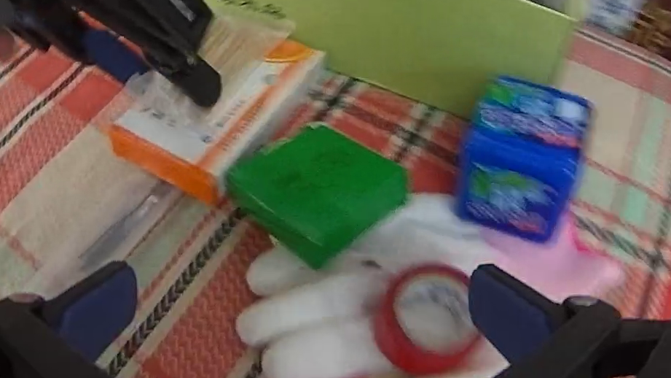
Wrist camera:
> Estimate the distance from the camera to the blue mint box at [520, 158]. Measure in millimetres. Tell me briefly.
That's 217 millimetres.
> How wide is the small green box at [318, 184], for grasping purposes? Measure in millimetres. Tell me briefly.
Somewhere near 61 millimetres.
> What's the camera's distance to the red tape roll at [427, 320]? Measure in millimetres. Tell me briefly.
Its depth is about 207 millimetres.
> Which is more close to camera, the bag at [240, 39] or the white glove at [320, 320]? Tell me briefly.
The white glove is closer to the camera.
